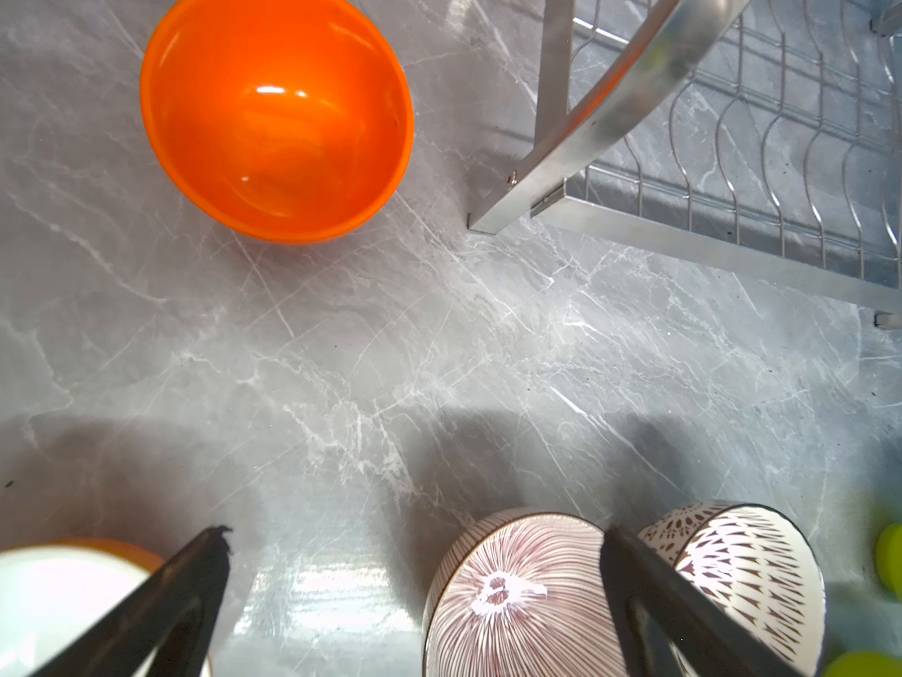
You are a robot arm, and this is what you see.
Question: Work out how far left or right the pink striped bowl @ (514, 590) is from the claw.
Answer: right: 0.055 metres

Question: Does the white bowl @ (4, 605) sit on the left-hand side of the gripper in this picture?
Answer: yes

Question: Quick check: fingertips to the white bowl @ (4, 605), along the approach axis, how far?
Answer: 0.025 metres

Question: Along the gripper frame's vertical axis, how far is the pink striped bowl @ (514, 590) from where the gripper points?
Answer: down: 0.132 metres

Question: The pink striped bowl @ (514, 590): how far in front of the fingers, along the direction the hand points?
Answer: 0.068 metres

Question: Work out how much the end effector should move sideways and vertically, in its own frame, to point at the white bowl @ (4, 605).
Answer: left: 0.163 metres, down: 0.069 metres

